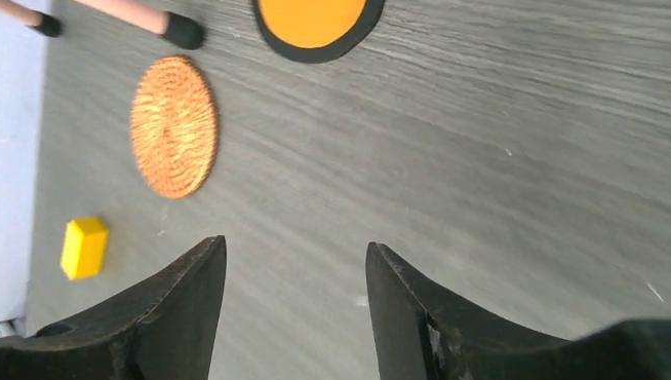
- Is point 570,288 less than 3.4 inches away from where the picture was taken?
A) Yes
B) No
- B)
- Depth check: which is nearer the camera, point 95,182 or point 584,30?
A) point 95,182
B) point 584,30
- B)
- distance from point 95,182 to point 584,30?
A) 15.2 inches
B) 9.2 inches
- A)
